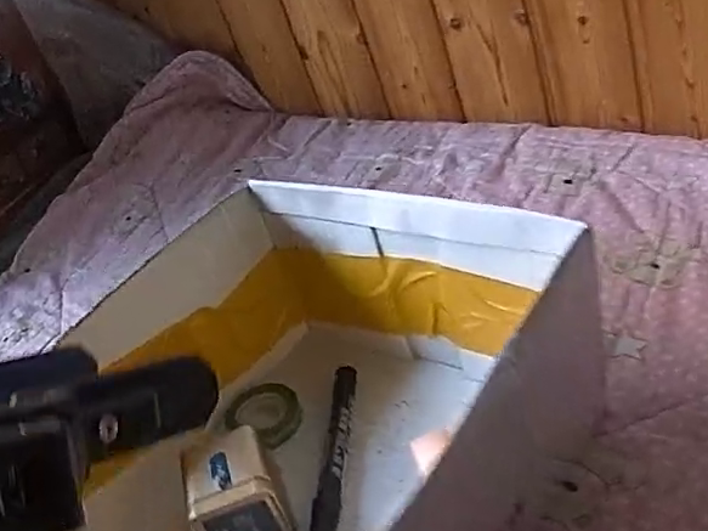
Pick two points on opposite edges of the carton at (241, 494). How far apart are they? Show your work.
True size ≈ 4.8 cm
Opposite edges: (188, 518), (276, 480)
Size in pixels = sqrt((276 - 188)^2 + (518 - 480)^2) = 96 px
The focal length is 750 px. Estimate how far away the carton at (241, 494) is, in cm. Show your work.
Depth = focal length * true size / size in pixels = 750 * 4.8 / 96 = 37.5 cm
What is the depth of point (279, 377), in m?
0.489
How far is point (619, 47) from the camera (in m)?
0.529
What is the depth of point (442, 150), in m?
0.647
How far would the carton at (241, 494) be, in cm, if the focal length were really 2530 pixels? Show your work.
Depth = focal length * true size / size in pixels = 2530 * 4.8 / 96 = 126.5 cm
